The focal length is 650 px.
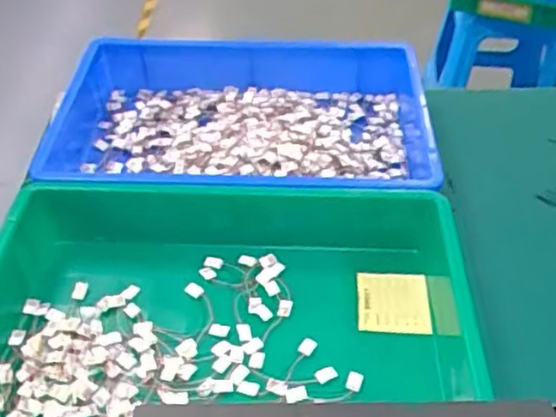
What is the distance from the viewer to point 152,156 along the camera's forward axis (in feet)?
2.59

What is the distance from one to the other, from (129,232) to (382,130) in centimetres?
34.9

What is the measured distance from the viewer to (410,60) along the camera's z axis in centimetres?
83.1

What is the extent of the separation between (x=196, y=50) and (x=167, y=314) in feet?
1.17

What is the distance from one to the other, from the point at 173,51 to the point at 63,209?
0.27m

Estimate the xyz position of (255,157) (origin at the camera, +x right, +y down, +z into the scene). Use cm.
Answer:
(-2.6, -5.8, 74.2)

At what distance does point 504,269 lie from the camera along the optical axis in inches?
41.33

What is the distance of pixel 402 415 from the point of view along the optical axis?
46.0 cm

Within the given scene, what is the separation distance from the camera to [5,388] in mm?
572

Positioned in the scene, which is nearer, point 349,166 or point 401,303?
point 401,303

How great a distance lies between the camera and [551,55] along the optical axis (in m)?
2.06

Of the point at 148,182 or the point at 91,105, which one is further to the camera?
the point at 91,105

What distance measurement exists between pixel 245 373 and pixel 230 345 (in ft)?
0.11

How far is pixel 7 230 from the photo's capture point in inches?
24.87

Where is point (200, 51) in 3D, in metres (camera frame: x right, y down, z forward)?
(-0.099, -0.199, 0.830)

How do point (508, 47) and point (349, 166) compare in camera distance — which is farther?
point (508, 47)

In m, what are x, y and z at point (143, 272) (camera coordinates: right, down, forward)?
(-0.138, 0.066, 0.669)

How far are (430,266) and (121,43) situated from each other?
46.5 centimetres

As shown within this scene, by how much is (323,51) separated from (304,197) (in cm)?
24.1

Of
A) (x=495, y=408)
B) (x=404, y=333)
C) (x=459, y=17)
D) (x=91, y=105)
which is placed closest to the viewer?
(x=495, y=408)

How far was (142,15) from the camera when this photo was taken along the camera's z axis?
2.39 meters

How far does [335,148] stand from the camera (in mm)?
797

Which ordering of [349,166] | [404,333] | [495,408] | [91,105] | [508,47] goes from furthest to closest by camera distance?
[508,47], [91,105], [349,166], [404,333], [495,408]
